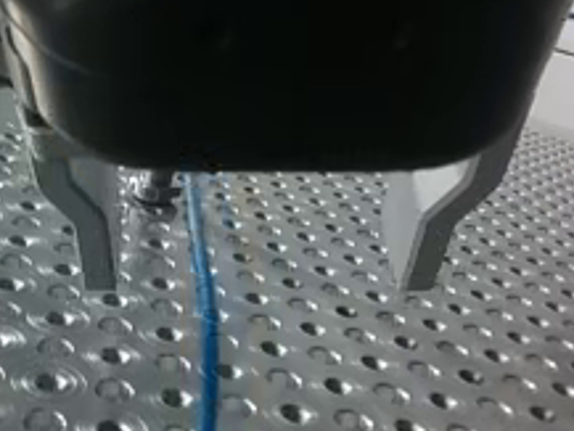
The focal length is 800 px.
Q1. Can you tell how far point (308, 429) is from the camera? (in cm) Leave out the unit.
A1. 18.2

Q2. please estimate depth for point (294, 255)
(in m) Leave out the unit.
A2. 0.277

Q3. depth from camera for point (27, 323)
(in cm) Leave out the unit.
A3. 19.1

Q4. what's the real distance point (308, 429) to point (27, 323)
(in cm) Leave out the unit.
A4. 7.2

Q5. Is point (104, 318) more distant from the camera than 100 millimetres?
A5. yes

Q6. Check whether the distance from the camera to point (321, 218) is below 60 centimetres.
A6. yes

